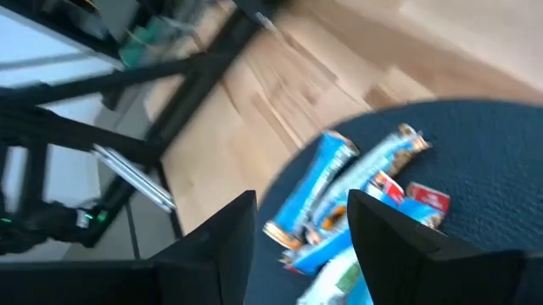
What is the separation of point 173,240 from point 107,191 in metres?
0.258

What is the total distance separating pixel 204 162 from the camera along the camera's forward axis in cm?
43.1

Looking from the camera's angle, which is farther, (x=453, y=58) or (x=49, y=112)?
(x=49, y=112)

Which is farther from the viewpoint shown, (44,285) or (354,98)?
(354,98)

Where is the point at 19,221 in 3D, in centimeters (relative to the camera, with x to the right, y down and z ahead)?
(-45.7, 12.0, 48.4)

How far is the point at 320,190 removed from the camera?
0.876 feet

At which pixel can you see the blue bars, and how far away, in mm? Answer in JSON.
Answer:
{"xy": [339, 203], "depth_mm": 245}

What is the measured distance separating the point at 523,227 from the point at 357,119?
6.15 inches

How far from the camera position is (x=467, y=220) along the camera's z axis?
207 mm

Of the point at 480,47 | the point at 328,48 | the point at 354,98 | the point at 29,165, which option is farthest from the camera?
the point at 29,165

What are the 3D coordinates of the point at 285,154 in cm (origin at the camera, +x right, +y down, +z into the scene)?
(1.1, 0.1, 33.6)

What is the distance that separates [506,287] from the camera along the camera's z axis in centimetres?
4.0

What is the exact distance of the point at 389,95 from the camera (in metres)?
0.273

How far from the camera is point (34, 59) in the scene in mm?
2633

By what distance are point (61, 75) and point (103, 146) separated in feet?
10.379

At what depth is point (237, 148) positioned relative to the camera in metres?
0.391

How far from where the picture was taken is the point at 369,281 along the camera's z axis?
0.086m

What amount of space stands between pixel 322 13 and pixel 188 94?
0.257 metres
